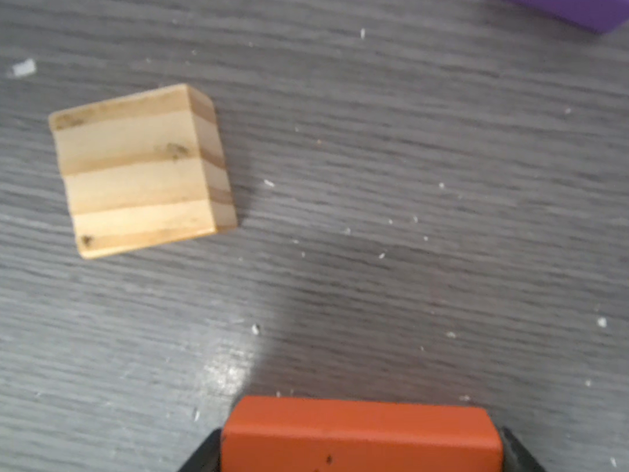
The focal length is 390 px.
camera to pixel 366,348 distance pls
Answer: 3.8 inches
Pixel 521,436 and the tabletop seen at 432,143: distance?
Answer: 2.8 inches
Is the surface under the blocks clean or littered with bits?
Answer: Littered with small pale bits.
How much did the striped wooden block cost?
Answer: I can't tell its price from the photo.
Tell me how far into the scene the tan cube seen at 143,170 sits, measured from the camera.
Answer: 3.3 inches
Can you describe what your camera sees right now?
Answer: I see a dark grey surface with a wood-like grain, scattered with small pale specks. A plain wooden block with darker stripes sits at the upper left, and part of a purple object shows in the top right corner. At the bottom edge there is an orange-red block with dark gripper fingers at its sides.
